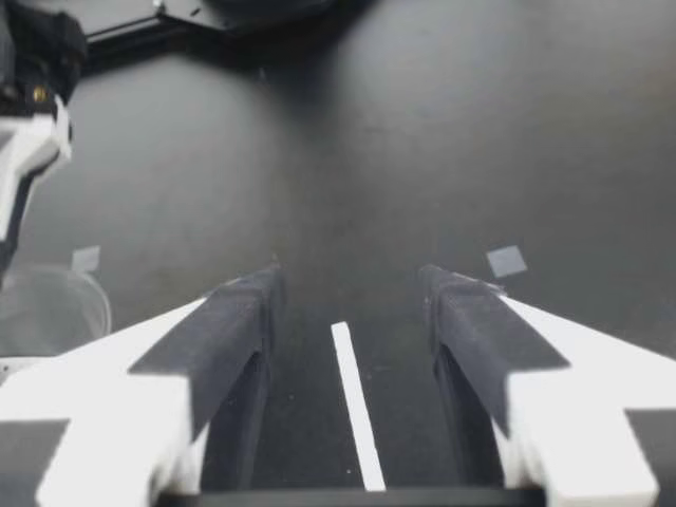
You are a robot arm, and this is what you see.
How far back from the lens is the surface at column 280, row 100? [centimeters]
Close to 50.6 centimeters.
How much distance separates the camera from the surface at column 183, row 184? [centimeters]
Depth: 47.3 centimeters.
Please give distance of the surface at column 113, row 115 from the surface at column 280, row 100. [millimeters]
They're about 136 millimeters apart.
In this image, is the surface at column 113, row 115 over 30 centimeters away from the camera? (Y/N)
Y
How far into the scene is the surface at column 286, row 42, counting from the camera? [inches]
Depth: 21.4 inches.
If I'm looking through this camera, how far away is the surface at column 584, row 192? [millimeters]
Estimated at 407 millimeters.
